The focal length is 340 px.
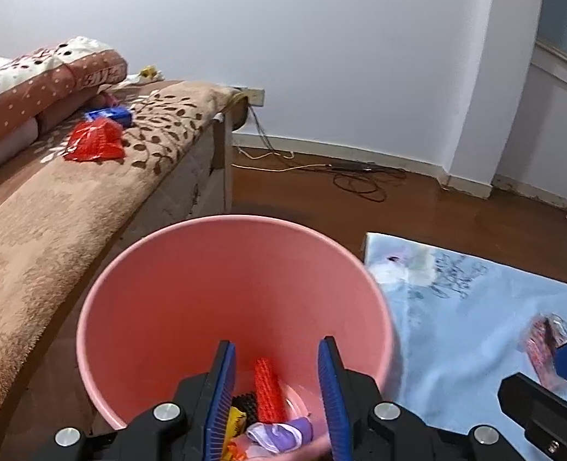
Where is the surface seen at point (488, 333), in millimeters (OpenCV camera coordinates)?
(197, 93, 268)

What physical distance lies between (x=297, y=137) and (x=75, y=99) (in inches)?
50.43

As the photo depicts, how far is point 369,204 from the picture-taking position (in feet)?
4.630

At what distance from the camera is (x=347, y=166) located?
1669 millimetres

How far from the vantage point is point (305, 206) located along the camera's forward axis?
1.356m

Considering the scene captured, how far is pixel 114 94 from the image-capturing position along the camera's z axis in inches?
28.15

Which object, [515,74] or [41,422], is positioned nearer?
[41,422]

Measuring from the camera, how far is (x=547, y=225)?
1.556m

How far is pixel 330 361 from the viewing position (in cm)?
10.2

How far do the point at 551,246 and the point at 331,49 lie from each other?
1530 mm

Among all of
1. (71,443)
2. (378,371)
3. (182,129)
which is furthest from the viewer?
(182,129)

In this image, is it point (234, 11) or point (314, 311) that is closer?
point (314, 311)

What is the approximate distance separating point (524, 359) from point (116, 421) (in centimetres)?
34.1

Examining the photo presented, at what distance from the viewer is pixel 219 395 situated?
0.085m

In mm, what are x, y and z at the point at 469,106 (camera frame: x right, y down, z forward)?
(896, -617, 1376)

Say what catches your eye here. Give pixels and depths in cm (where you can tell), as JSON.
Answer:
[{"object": "blue pack", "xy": [112, 115]}, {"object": "red wrapper", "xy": [95, 140], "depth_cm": 43.0}, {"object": "purple-white wrapper", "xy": [281, 435], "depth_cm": 29.9}, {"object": "pink bin", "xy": [232, 285], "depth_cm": 33.1}, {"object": "bed", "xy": [19, 241], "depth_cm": 28.3}]

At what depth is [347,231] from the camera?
1260mm

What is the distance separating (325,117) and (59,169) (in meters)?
1.430
